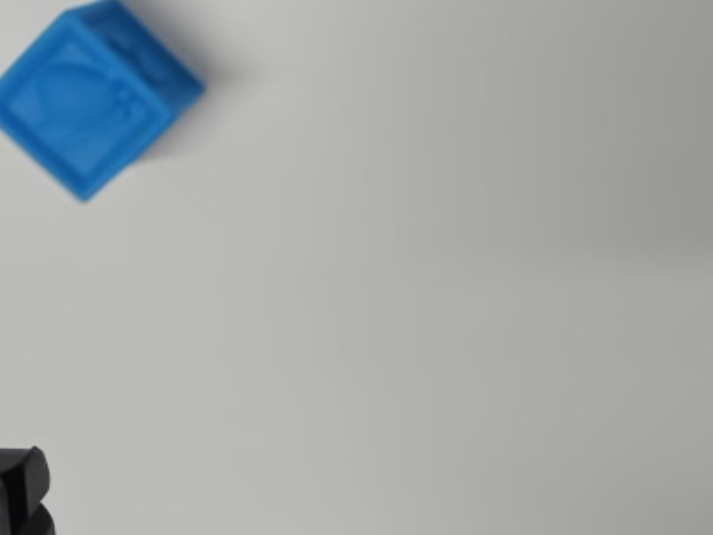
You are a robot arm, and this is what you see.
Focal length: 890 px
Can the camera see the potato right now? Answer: no
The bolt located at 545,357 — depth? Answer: No bolt in view, so I can't say.
The blue cube — depth? Answer: 347 millimeters
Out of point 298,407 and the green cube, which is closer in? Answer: This image doesn't seem to have a green cube in it.
Point to a plain white tabletop, then give the depth in mm. Answer: 516,222, 402 millimeters
I'd like to know the distance between point 73,39 and point 389,81. Answer: 127 millimeters
Is distance camera to point 701,88 smaller than 500 millimeters? Answer: yes
